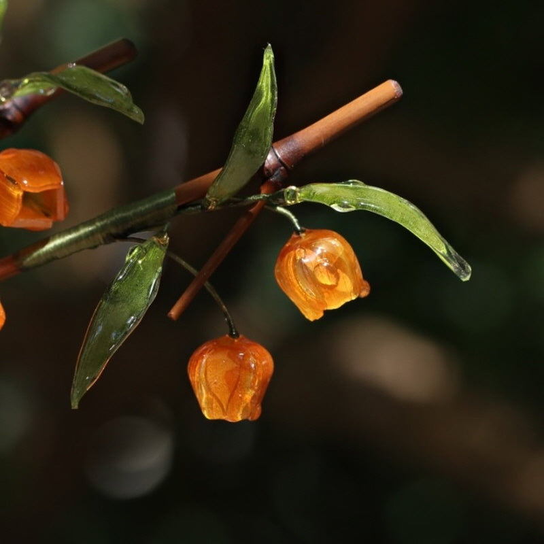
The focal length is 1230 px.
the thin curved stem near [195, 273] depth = 17.3 cm
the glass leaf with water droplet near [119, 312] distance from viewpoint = 16.5 cm
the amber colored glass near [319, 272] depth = 16.7 cm
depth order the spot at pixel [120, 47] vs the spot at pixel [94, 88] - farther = the spot at pixel [120, 47]
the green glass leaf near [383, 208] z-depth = 16.4 cm
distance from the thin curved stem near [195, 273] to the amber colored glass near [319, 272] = 1.8 cm
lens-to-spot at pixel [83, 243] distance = 17.2 cm
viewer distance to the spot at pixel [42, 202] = 17.3 cm
